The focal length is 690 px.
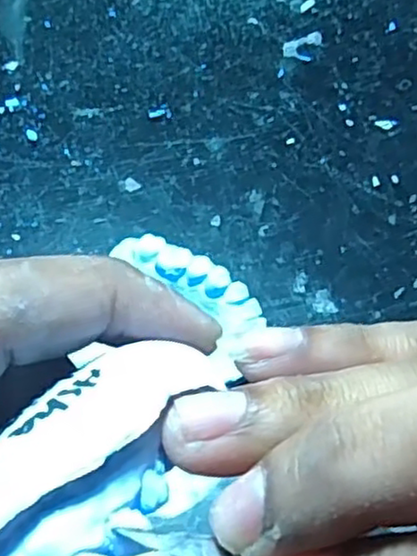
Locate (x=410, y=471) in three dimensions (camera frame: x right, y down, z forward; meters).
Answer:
(0.025, 0.024, 0.087)

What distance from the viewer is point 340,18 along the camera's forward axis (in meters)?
0.328

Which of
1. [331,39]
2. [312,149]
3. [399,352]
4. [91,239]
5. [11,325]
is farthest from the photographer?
[331,39]

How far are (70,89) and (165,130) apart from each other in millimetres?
47

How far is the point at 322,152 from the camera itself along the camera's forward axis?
28.5 cm

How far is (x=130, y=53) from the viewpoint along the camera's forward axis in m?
0.310

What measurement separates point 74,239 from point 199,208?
49 mm

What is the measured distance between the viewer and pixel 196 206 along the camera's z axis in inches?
10.53

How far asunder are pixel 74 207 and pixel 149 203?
0.095 feet

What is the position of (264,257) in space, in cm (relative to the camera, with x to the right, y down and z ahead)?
(2.1, -0.8, 25.8)

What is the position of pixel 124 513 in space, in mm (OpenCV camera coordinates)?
(-13, 36, 106)

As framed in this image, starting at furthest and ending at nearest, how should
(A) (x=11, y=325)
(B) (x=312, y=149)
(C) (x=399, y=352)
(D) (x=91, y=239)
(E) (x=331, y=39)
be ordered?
1. (E) (x=331, y=39)
2. (B) (x=312, y=149)
3. (D) (x=91, y=239)
4. (C) (x=399, y=352)
5. (A) (x=11, y=325)

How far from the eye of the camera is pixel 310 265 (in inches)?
10.16

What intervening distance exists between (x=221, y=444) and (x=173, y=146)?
0.192 metres

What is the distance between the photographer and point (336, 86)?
0.306 m

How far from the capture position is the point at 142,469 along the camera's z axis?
110 millimetres

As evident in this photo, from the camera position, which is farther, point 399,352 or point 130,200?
point 130,200

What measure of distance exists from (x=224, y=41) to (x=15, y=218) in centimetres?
13.1

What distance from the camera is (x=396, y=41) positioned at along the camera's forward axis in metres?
0.322

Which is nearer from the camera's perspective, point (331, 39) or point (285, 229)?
point (285, 229)

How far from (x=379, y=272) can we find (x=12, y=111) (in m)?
0.164

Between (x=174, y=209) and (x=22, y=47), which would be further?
(x=22, y=47)

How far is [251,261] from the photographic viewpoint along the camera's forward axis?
0.257 meters
